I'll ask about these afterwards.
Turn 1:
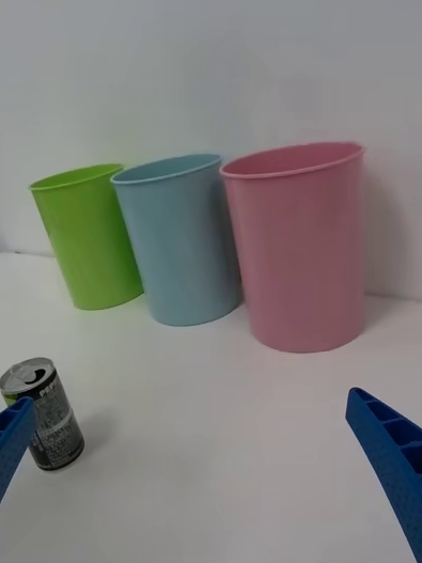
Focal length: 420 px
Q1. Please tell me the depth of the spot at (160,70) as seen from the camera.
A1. 639 mm

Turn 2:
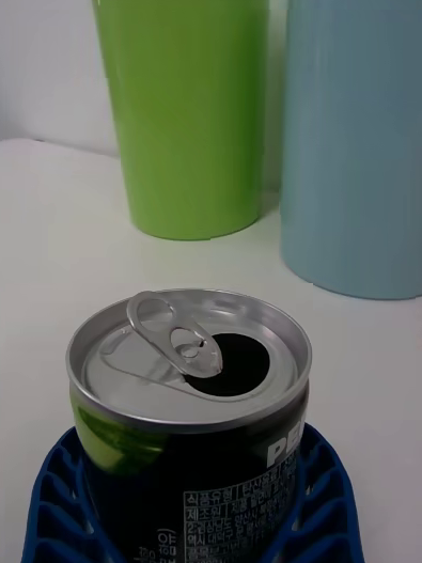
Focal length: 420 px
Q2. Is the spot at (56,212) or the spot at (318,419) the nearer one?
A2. The spot at (318,419)

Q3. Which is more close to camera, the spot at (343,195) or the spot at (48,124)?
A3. The spot at (343,195)

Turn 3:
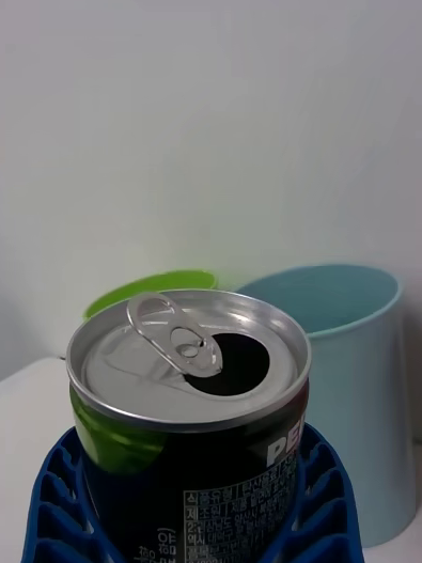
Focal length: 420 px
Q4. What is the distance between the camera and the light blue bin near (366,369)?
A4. 329 mm

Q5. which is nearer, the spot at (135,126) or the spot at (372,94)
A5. The spot at (372,94)

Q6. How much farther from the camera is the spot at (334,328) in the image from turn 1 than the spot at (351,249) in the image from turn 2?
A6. 189 mm

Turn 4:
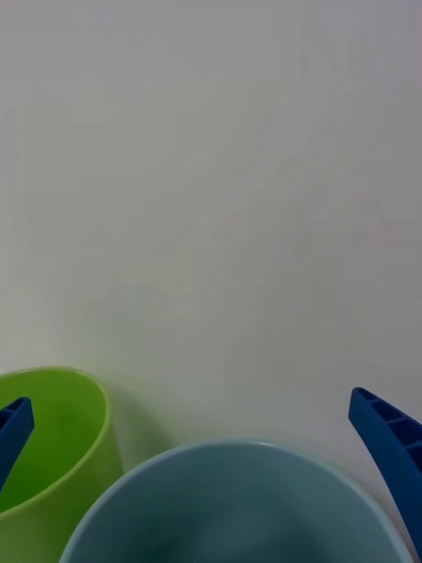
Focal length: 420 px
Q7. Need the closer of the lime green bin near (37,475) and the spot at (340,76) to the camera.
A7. The spot at (340,76)

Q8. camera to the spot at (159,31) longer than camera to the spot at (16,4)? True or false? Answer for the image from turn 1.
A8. False

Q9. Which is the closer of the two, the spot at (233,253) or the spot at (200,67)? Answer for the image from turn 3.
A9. The spot at (200,67)

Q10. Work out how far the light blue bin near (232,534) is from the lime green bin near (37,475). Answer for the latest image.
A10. 213 mm

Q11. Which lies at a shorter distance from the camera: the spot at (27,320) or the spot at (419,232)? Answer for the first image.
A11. The spot at (419,232)

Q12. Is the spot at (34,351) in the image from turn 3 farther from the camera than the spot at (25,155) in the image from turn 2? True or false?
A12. True

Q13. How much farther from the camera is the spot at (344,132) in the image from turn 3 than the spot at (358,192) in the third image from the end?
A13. 104 mm

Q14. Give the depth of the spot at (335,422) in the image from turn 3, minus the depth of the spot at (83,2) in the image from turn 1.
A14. -316 mm

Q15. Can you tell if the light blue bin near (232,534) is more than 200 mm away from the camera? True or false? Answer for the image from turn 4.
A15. True

